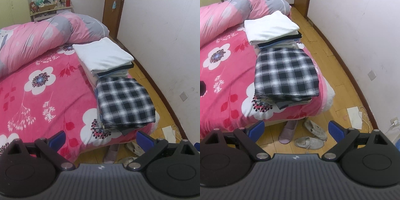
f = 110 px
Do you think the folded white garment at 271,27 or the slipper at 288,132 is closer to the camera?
the folded white garment
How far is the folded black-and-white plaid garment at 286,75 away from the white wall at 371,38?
944 millimeters
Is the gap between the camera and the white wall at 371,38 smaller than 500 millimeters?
no
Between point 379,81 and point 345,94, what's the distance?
431 millimeters
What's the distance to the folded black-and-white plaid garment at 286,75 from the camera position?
420 millimeters
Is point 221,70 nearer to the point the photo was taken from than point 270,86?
no
